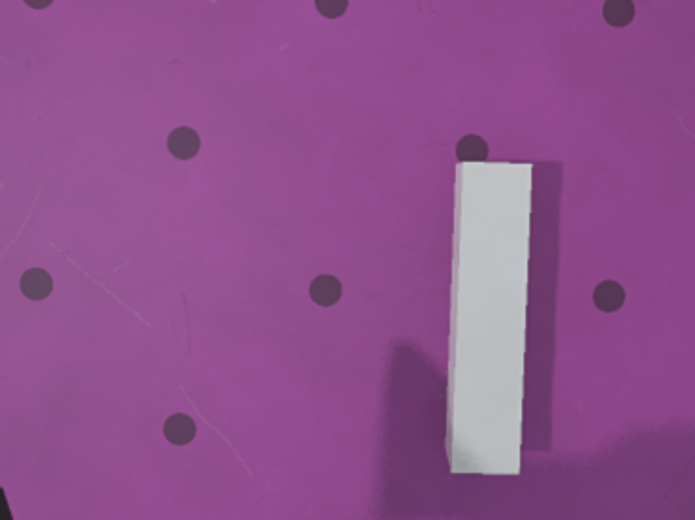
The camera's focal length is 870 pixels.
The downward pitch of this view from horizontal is 85 deg.
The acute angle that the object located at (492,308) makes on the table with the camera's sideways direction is 88 deg.
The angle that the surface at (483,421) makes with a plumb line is 90 deg.
